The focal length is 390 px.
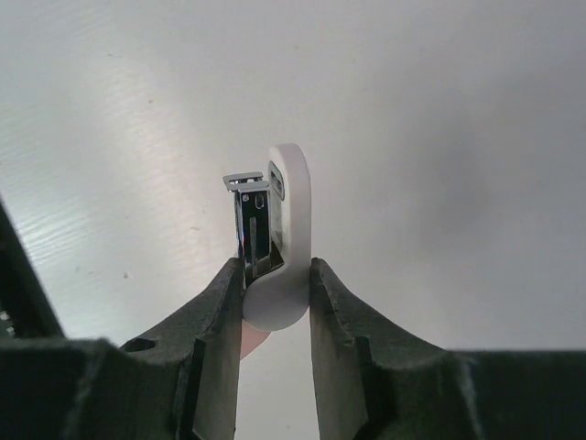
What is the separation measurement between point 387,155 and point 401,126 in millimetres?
18

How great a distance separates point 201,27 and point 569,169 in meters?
0.220

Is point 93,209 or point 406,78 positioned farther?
point 93,209

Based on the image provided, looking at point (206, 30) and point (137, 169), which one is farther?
point (137, 169)

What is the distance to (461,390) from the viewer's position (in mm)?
33

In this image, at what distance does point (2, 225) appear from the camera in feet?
0.914

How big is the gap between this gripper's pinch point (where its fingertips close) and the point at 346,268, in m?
0.104

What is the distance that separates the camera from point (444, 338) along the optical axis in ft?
0.801

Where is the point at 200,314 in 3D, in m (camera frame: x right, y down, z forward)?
(-0.021, 0.022, 0.090)

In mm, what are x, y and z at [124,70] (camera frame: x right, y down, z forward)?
(-105, -93, 240)

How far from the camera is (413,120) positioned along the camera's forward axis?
0.725 feet

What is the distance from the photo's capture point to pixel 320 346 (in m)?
0.103

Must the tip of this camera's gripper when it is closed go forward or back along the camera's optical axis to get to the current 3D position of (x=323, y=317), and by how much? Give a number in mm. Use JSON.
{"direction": "back", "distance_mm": 53}

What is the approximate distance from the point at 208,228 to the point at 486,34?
19.2 cm

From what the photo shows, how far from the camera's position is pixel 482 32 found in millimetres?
207

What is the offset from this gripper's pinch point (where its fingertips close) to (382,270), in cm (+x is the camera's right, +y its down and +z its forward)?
(6.0, 1.4, 9.2)

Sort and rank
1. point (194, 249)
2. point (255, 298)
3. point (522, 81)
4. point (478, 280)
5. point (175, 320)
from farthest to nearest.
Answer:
point (194, 249) > point (478, 280) > point (522, 81) > point (255, 298) > point (175, 320)

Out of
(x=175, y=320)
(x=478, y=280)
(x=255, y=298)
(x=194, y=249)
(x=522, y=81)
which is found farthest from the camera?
(x=194, y=249)

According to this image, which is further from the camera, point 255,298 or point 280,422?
point 280,422

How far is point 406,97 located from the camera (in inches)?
8.63

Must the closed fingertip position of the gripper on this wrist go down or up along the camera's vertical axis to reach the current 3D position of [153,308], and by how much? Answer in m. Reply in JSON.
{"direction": "down", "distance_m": 0.044}

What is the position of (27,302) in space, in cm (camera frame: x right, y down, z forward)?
(-20.1, 6.2, 28.9)

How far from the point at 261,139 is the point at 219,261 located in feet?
0.274

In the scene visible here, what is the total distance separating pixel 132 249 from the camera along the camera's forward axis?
265 millimetres

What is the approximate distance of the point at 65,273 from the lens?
0.908 feet

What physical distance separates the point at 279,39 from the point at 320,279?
0.528ft

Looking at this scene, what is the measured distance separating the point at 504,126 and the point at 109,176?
0.240 meters
